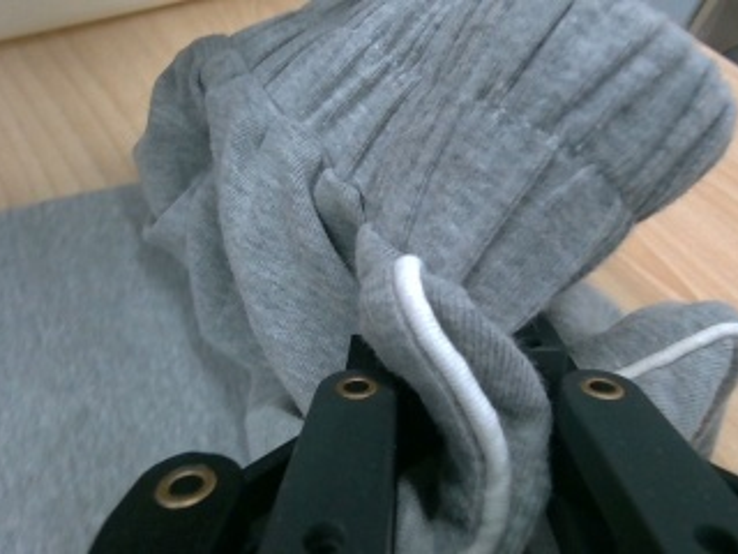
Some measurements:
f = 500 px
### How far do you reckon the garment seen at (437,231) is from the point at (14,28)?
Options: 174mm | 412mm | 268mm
268mm

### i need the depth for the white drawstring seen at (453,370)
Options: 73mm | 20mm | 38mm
73mm

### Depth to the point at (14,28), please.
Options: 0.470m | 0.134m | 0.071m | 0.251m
0.251m

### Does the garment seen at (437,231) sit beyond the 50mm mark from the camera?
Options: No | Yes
Yes

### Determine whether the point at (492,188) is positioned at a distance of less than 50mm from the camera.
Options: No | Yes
No

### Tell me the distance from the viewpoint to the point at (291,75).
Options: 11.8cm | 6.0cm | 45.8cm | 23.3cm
11.8cm

